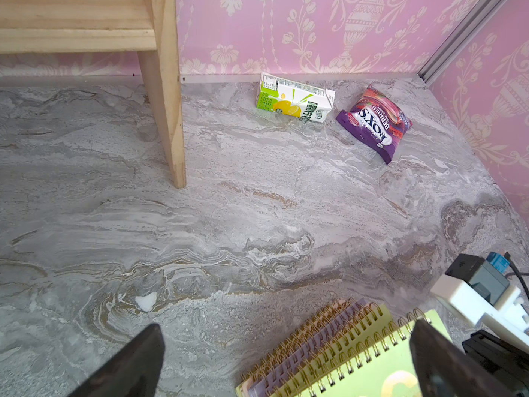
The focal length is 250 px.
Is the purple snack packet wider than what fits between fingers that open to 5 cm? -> yes
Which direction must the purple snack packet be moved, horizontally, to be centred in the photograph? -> left
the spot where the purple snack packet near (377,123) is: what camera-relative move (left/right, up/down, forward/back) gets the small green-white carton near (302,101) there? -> right 14.9 cm; down 2.4 cm; forward 4.8 cm
